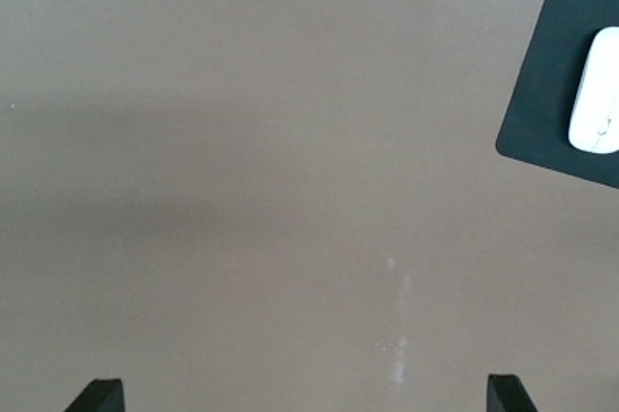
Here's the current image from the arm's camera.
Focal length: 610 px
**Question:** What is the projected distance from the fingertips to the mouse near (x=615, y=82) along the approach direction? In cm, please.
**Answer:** The mouse near (x=615, y=82) is 36.7 cm ahead.

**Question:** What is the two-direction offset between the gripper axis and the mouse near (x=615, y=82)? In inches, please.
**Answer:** The gripper should go 9.4 in to the right and 3.7 in up.

